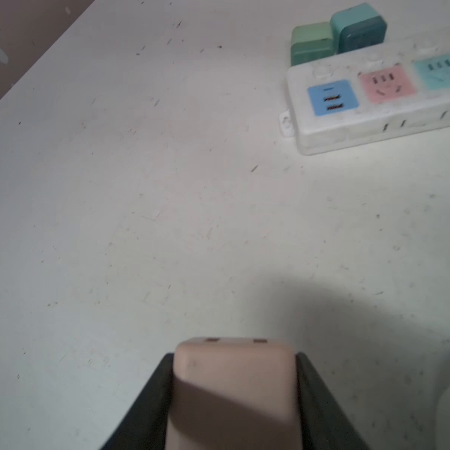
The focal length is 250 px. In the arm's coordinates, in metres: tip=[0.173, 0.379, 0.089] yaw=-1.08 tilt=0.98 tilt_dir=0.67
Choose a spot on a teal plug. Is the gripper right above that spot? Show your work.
Teal plug: at (357, 24)
Going straight down, the gripper lands at: (232, 365)
Error right in the picture ≈ 0.112 m
Error up in the picture ≈ 0.273 m
Picture right, in the arm's axes = (cos(yaw), sin(yaw)) = (cos(-1.08), sin(-1.08)) = (0.471, -0.882)
Picture up, in the arm's axes = (-sin(yaw), cos(yaw)) = (0.882, 0.471)
Move = error right · picture right + error up · picture up = 0.112 · (0.471, -0.882) + 0.273 · (0.882, 0.471) = (0.294, 0.030) m
Goal = tip + move = (0.173, 0.379) + (0.294, 0.030) = (0.467, 0.409) m
Length of the move = √(0.294² + 0.030²) = 0.296 m
Lined up (within 0.02 m)? 0.296 ≥ 0.02, so no
